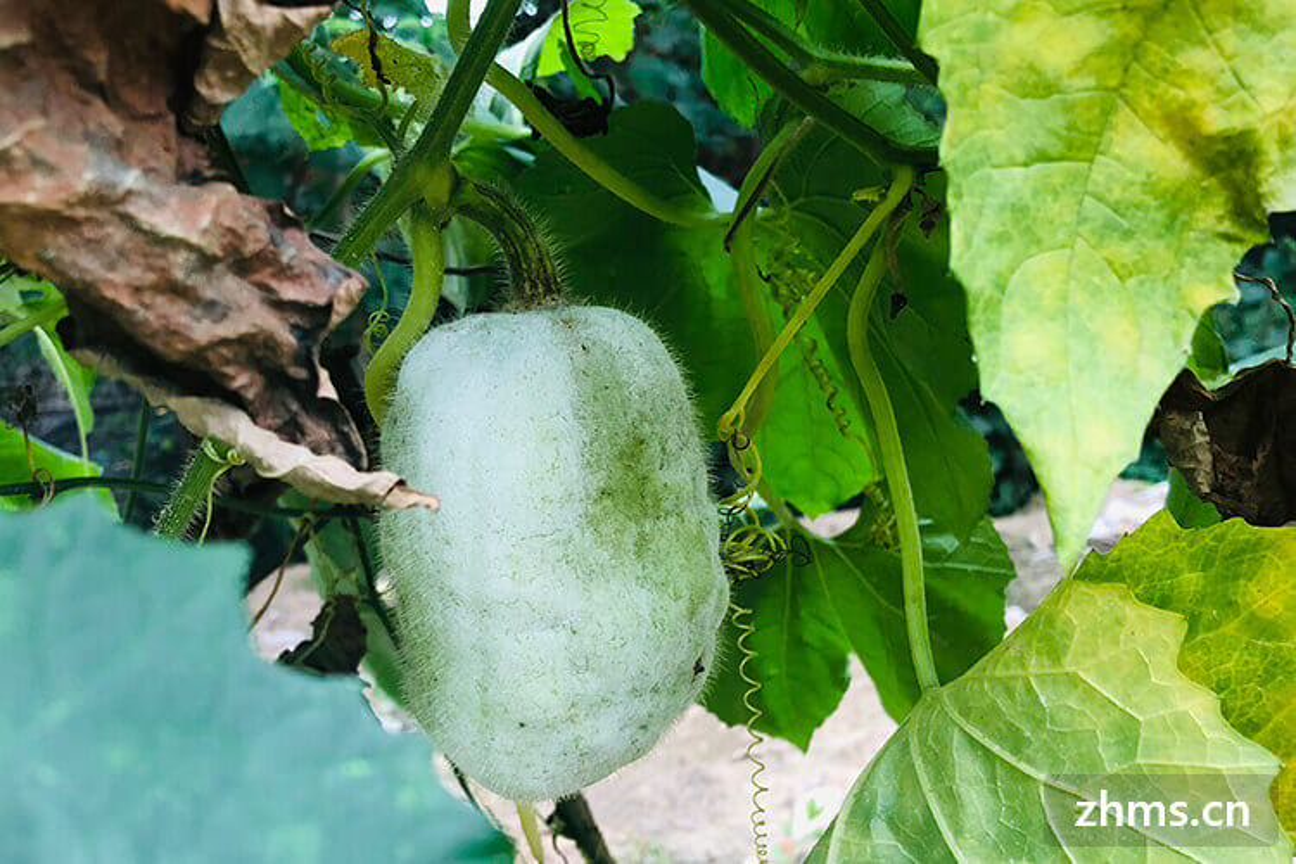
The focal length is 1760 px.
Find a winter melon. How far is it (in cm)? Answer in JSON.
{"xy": [550, 545], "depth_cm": 70.7}
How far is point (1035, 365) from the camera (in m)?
0.594
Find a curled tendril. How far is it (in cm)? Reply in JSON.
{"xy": [818, 370], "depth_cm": 101.2}
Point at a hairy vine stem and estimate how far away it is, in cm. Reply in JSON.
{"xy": [894, 460], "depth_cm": 85.0}
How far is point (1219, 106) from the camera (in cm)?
62.5
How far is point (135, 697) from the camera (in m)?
0.551
